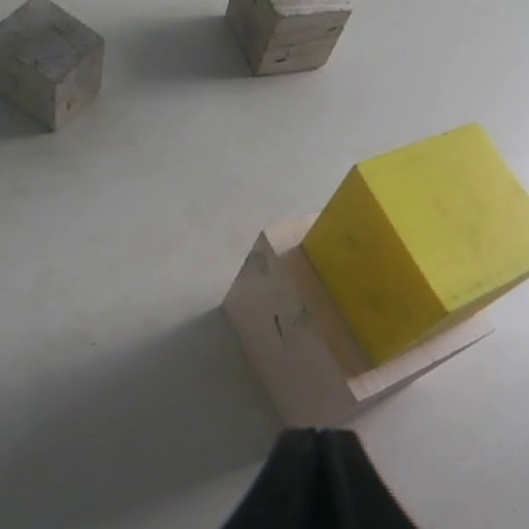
What horizontal direction, left or right, takes the small greyish-beige cube at (x=42, y=54) to the yellow cube at (x=431, y=227) in this picture?
Right
To reach the yellow cube at (x=431, y=227) in this image, which way should the small greyish-beige cube at (x=42, y=54) go vertically?
Down
Would the fingertips stop short of the yellow cube at (x=431, y=227) with the gripper advancing 9.1 centimetres? Return a boolean.
True
